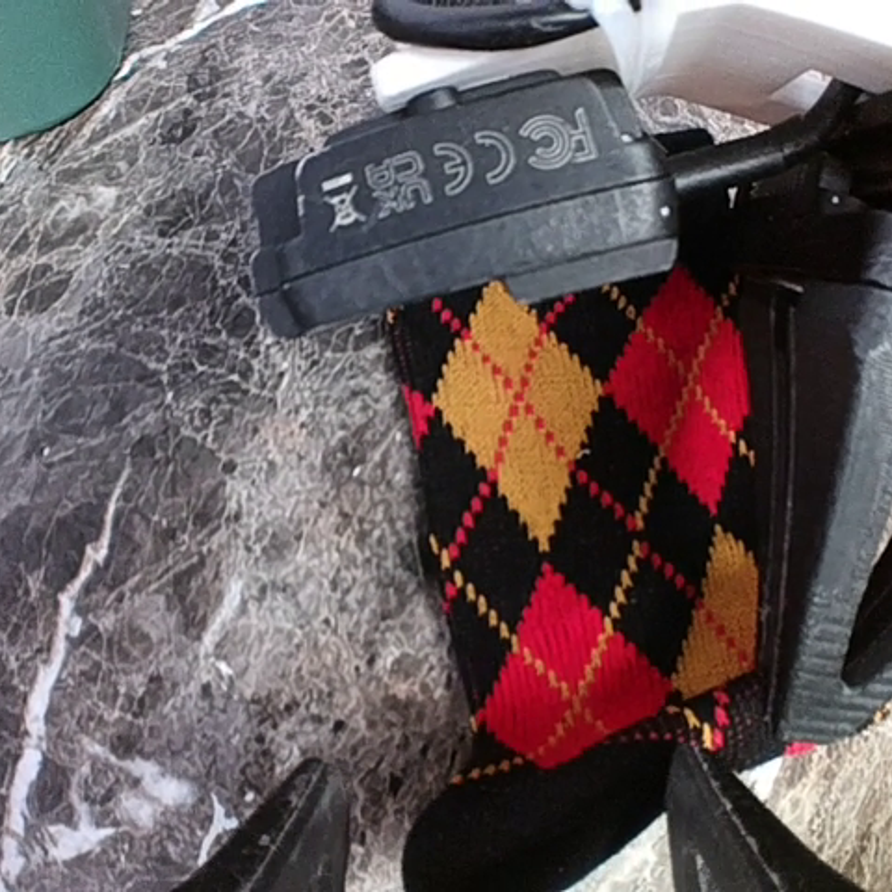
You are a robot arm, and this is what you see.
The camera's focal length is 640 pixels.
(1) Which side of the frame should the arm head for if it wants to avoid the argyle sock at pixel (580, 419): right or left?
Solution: Left.
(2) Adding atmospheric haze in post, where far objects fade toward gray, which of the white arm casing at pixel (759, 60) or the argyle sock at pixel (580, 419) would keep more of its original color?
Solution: The white arm casing.
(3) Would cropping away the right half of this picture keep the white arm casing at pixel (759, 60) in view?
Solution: No.
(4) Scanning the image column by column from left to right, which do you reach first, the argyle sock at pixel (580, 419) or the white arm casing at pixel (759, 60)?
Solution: The argyle sock.
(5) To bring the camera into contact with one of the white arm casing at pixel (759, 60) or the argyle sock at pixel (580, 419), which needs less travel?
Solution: The white arm casing.
